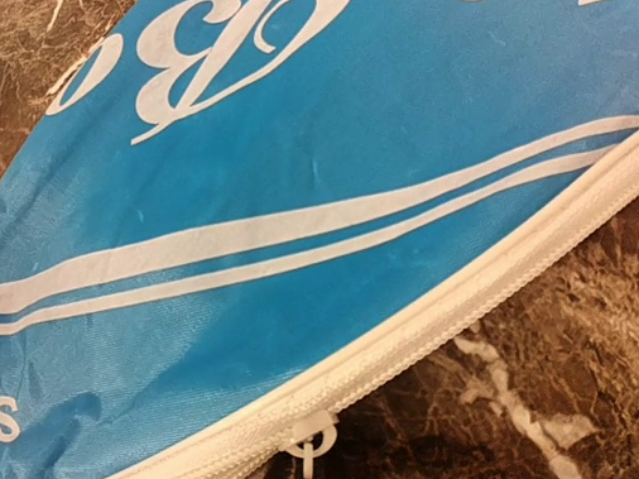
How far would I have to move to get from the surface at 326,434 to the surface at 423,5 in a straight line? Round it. approximately 11 cm
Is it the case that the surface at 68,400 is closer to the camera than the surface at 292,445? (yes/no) no
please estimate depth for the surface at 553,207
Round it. approximately 9 cm
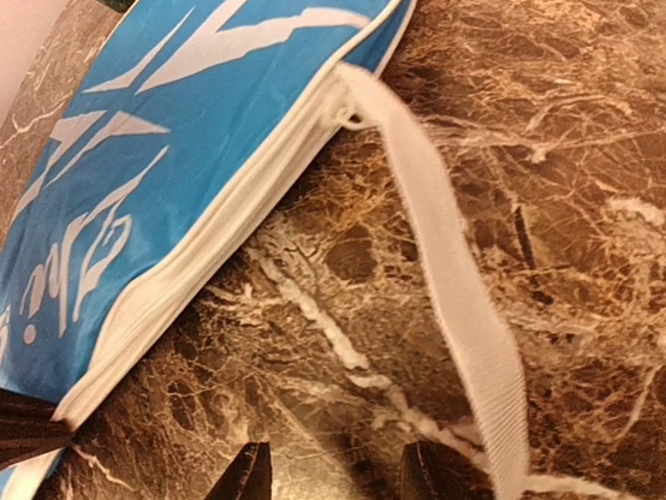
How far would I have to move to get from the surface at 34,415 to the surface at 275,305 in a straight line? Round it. approximately 11 cm
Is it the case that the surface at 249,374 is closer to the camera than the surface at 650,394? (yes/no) no
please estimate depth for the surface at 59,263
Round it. approximately 18 cm
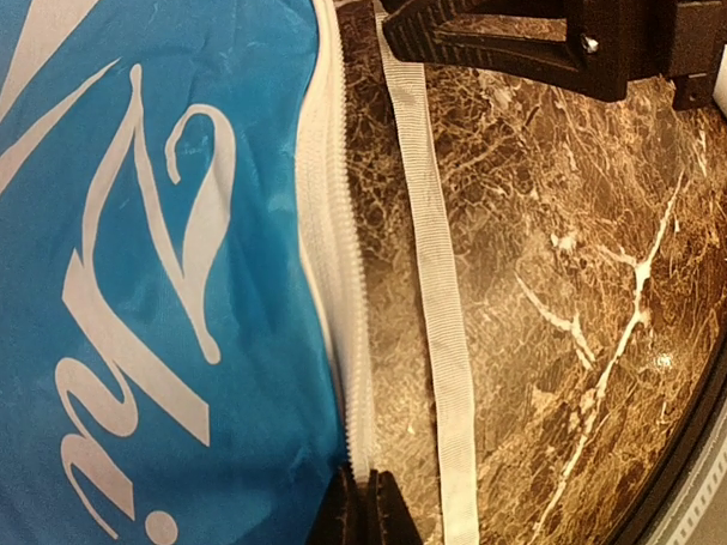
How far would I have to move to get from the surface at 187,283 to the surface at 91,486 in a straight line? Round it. approximately 8 cm
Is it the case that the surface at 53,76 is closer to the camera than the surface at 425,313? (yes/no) yes
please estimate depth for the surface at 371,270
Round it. approximately 16 cm
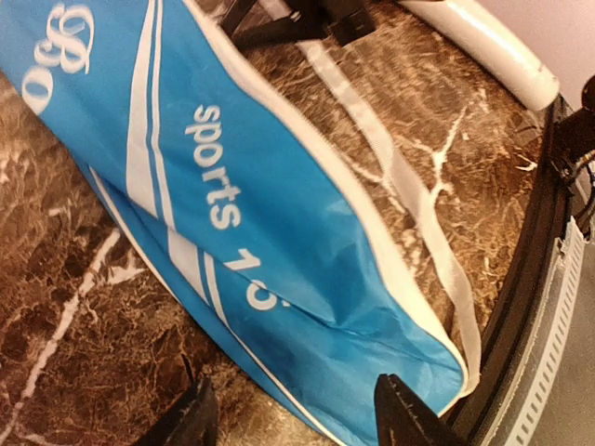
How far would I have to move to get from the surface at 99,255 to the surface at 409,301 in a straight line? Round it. approximately 16 cm
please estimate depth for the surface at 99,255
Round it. approximately 15 cm
